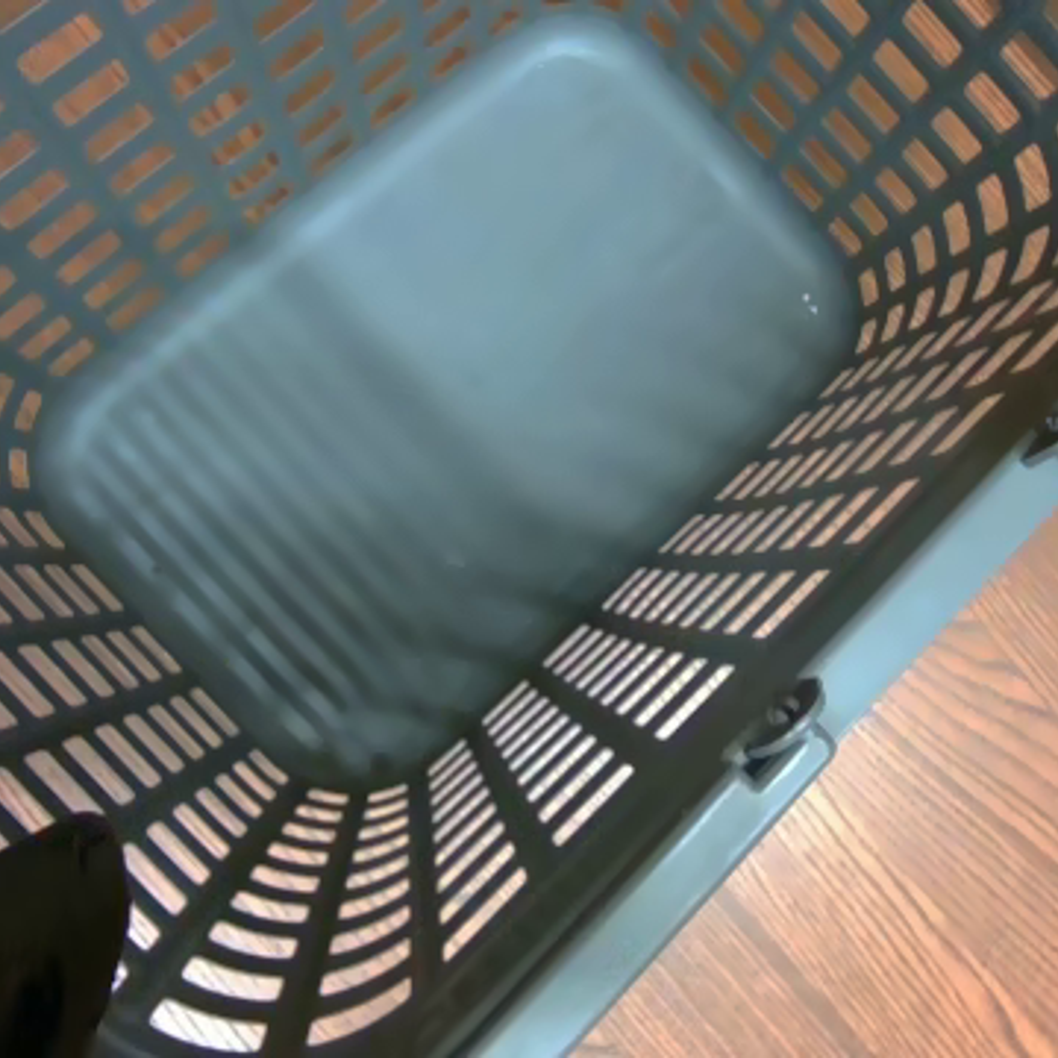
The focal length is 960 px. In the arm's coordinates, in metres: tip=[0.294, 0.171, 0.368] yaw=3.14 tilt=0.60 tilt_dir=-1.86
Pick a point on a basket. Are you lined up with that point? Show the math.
Basket: at (380, 398)
Spot straight below the gripper: (455, 689)
Error right in the image ≈ -0.039 m
Error up in the image ≈ 0.136 m
Image right, in the arm's axes = (cos(yaw), sin(yaw)) = (cos(3.14), sin(3.14)) = (-1.000, 0.002)
Image up, in the arm's axes = (-sin(yaw), cos(yaw)) = (-0.002, -1.000)
Move = error right · image right + error up · image up = -0.039 · (-1.000, 0.002) + 0.136 · (-0.002, -1.000) = (0.039, -0.136) m
Target = tip + move = (0.294, 0.171) + (0.039, -0.136) = (0.333, 0.035) m
Distance to move = √(0.039² + (-0.136)²) = 0.141 m
Lined up (within 0.02 m)? 0.141 ≥ 0.02, so no
